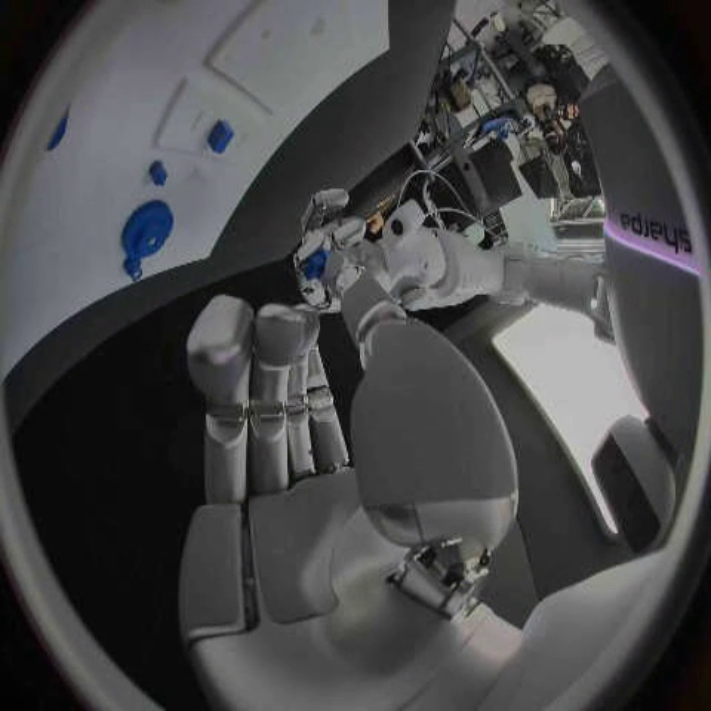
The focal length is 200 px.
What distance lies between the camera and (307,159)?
0.286 m

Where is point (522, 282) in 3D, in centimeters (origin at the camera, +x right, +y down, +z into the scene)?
(37.2, -12.7, 32.6)

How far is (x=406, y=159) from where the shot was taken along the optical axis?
102.9 centimetres

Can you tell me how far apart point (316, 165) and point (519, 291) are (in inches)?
18.76

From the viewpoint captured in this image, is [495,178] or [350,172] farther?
[495,178]

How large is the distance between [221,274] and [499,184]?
4.388 feet

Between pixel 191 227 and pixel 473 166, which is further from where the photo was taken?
pixel 473 166

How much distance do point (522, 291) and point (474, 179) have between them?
2.943 ft

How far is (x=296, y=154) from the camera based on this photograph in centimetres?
25.5

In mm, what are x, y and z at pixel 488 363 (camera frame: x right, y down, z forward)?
(1582, 74, 1970)

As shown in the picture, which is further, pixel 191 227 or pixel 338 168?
pixel 338 168

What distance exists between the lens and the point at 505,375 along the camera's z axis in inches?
67.51

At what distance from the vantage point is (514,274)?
1.083 feet

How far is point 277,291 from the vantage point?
1192 millimetres

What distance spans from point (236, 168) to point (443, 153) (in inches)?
46.96

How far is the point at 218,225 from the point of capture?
25.3 centimetres

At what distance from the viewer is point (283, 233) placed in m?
0.520

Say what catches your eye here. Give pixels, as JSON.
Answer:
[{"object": "board", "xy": [224, 76]}]
